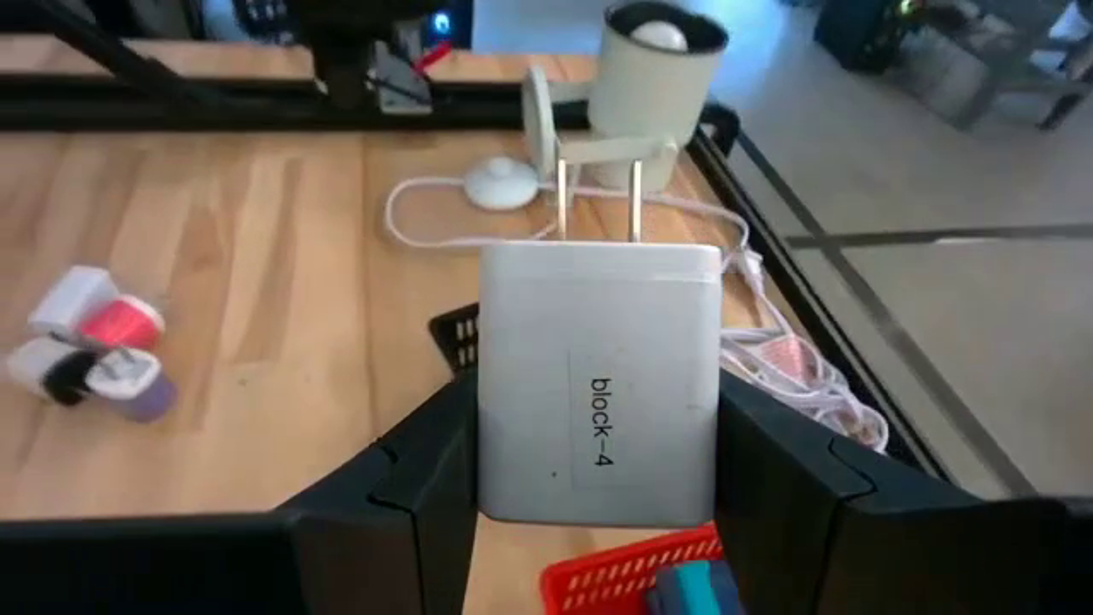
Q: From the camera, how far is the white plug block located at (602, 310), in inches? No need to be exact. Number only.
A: 3
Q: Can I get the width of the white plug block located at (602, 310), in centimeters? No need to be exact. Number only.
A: 4
